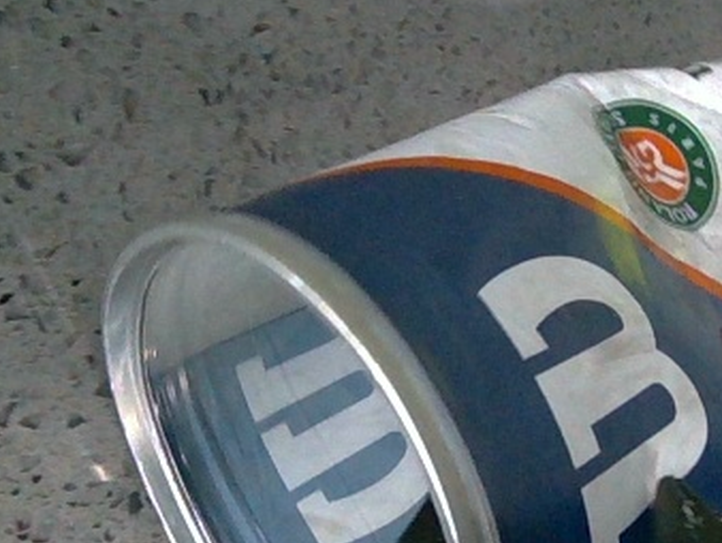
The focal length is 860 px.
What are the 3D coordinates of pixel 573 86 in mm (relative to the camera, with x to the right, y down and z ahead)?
(33, -29, 133)

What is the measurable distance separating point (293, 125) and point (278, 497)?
6.1cm

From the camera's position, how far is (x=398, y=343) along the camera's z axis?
0.279 feet

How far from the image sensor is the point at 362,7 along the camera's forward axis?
0.499ft

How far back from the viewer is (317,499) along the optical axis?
0.444ft

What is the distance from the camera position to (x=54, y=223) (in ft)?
0.407

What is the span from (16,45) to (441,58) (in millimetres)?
77

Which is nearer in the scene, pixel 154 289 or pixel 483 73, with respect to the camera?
pixel 154 289

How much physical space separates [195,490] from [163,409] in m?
0.015

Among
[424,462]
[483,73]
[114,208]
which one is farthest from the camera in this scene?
[483,73]

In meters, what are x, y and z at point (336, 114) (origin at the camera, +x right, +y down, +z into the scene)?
(-0.004, -0.027, 0.152)

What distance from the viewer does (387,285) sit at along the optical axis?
0.293 ft

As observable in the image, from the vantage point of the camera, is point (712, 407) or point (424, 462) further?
point (712, 407)

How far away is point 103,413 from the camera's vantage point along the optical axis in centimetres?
13.2

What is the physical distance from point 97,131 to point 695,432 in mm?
91

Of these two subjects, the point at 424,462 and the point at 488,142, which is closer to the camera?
the point at 424,462

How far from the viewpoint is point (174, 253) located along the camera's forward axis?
4.51 inches

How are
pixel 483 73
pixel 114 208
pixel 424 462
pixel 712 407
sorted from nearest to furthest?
pixel 424 462, pixel 712 407, pixel 114 208, pixel 483 73

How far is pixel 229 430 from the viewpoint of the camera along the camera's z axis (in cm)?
13.5

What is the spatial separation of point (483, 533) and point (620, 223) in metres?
0.052

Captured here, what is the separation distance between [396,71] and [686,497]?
0.316 feet

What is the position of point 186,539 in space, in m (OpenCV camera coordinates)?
(-0.028, 0.043, 0.137)

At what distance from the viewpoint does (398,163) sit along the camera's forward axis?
10.7 cm
